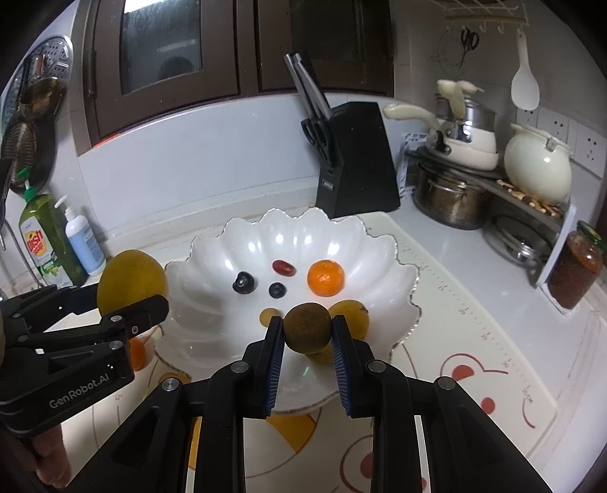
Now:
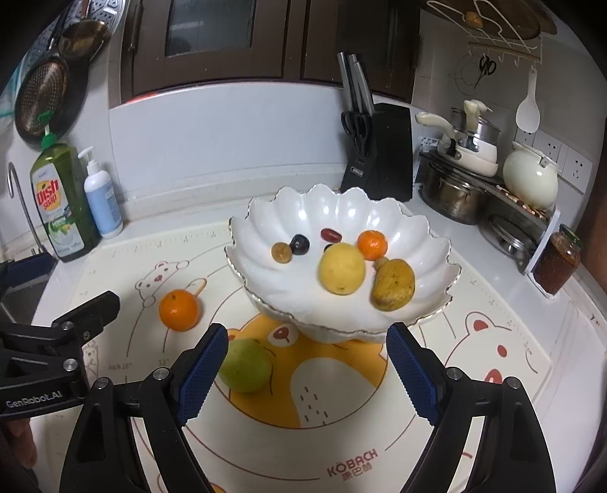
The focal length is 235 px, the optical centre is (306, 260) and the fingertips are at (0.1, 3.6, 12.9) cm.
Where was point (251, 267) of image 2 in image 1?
[181, 319]
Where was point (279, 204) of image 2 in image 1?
[226, 239]
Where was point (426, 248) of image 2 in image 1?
[389, 280]
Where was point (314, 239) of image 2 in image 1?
[267, 273]
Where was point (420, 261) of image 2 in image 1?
[379, 299]
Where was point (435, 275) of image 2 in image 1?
[395, 317]
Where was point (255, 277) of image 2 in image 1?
[179, 332]
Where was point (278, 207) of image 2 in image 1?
[225, 242]
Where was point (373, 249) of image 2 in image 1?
[323, 284]
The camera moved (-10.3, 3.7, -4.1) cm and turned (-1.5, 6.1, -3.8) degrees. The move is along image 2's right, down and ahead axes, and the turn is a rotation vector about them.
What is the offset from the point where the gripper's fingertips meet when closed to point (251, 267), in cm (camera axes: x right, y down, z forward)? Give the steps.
Match in image 1: (181, 319)
Lens distortion: too large to triangulate
Estimated depth ≈ 26.7 cm
Right of the camera ≈ -6.4 cm
Down from the camera ≈ 0.8 cm
Offset = (right, down, depth) - fingertips = (-6.4, 0.8, 26.7) - (0.1, 3.6, 12.9) = (-6.5, -2.8, 13.8) cm
Between the fingers? no
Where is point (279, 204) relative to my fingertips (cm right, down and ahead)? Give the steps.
Match in image 1: (226, 239)
Lens distortion: small
Without the rotation = (226, 239) rotated by (1.5, -6.1, 3.8) degrees = (199, 225)
Disparity in x = 199 - 279 = -80 px
Pixels from centre = 199 - 306 = -107 px
Depth = (focal length * move right - pixels from centre * move ahead) / disparity = (235 * (-10.3) - (-107) * (-4.1)) / (-80) = (-2420.5 - 438.7) / (-80) = -2859.2 / (-80) = 35.7 cm
Right of the camera ≈ -4.3 cm
Down from the camera ≈ -8.8 cm
Offset = (right, down, depth) - fingertips = (-4.3, -8.8, 35.7) - (0.1, 3.6, 12.9) = (-4.4, -12.4, 22.8) cm
Between the fingers? no
